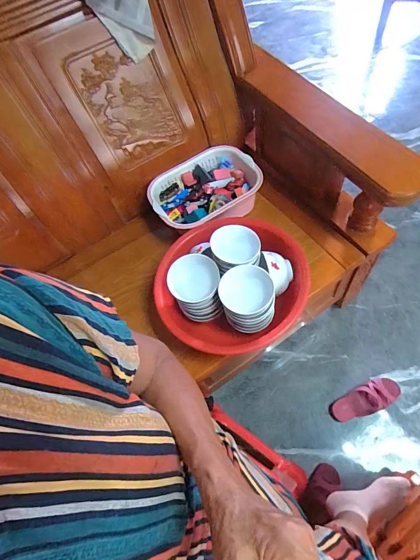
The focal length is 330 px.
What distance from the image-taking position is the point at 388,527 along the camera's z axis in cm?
70.5

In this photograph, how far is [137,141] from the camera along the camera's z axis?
3.037 feet

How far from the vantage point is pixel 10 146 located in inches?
31.32

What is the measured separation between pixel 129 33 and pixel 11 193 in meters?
0.469

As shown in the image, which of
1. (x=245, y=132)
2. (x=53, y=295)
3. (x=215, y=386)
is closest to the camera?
(x=53, y=295)

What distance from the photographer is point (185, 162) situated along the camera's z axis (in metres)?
1.015

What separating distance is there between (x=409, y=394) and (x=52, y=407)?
114.4cm

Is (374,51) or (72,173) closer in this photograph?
(72,173)

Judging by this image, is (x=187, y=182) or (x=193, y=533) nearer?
(x=193, y=533)

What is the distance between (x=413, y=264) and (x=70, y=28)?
1318mm

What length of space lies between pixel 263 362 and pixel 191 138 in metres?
0.757

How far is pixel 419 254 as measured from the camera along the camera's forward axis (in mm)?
1263

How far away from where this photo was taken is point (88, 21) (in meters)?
0.790

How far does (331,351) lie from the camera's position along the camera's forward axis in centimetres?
114.1

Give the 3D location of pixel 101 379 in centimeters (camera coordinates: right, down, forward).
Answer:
(-8.1, 7.5, 25.7)

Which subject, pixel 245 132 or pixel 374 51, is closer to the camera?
pixel 245 132

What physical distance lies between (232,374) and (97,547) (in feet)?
2.560

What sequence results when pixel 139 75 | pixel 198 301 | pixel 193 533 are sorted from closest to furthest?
pixel 193 533 → pixel 198 301 → pixel 139 75

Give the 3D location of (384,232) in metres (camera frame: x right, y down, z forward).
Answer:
(0.455, -0.123, 0.837)

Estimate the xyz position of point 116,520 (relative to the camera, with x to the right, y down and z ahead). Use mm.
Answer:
(-67, 177, 247)

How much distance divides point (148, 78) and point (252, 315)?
0.651m

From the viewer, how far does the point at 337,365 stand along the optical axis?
1112 millimetres

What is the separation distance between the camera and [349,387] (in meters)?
1.063
